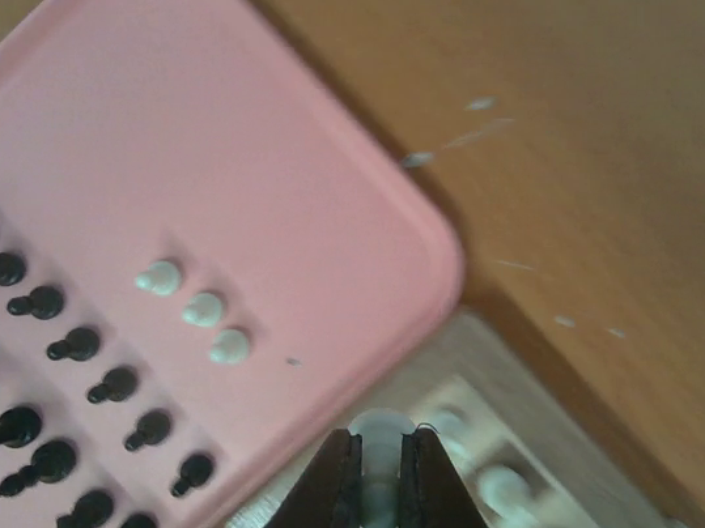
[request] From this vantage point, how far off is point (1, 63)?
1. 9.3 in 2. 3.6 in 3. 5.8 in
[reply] 1. 9.3 in
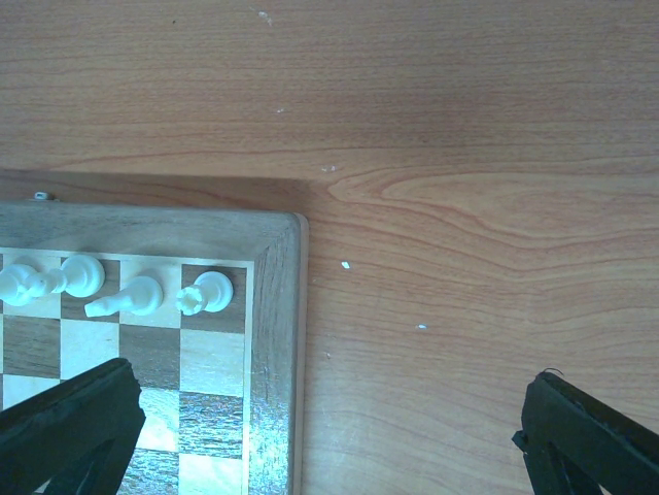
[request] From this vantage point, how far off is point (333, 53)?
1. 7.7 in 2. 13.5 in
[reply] 1. 7.7 in
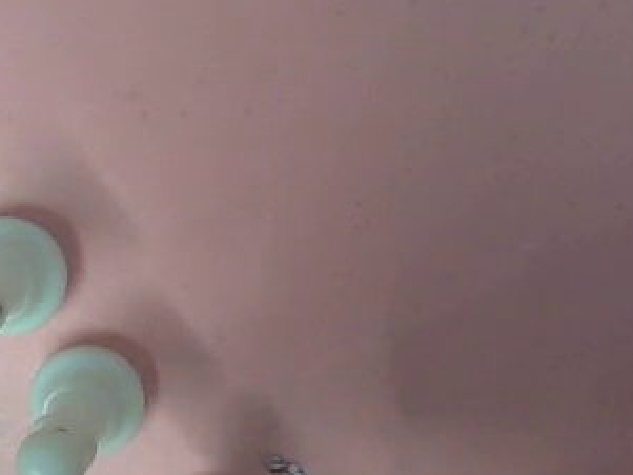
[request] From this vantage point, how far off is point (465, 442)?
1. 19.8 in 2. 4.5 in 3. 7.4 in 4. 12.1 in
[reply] 2. 4.5 in
